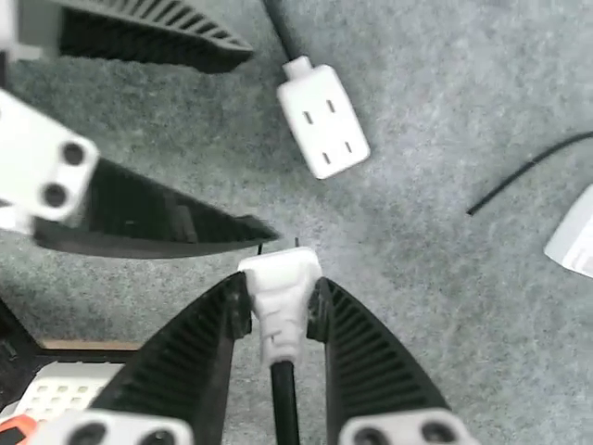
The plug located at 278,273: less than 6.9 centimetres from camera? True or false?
false

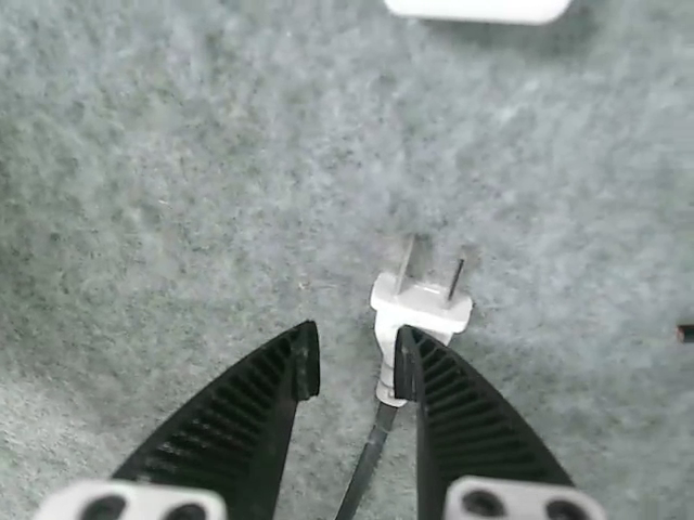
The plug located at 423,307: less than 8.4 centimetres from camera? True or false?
false

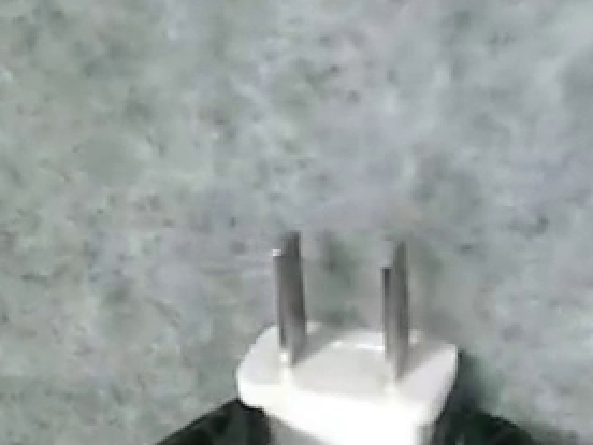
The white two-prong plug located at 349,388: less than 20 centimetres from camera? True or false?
true

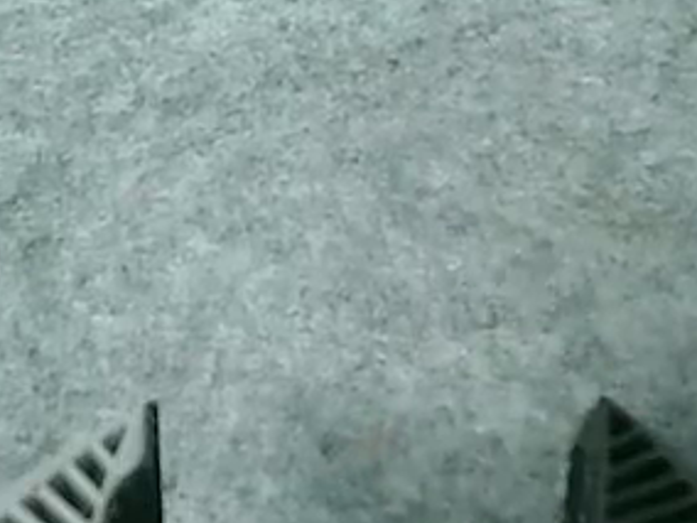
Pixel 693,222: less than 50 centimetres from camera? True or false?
true

